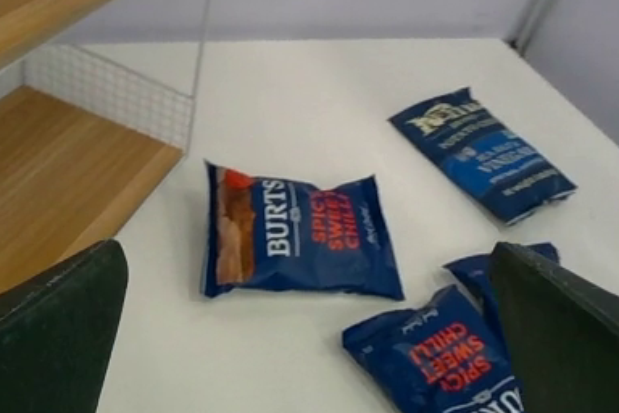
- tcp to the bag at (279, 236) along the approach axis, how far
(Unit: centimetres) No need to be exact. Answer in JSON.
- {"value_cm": 24}
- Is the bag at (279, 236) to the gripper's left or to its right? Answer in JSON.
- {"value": "left"}
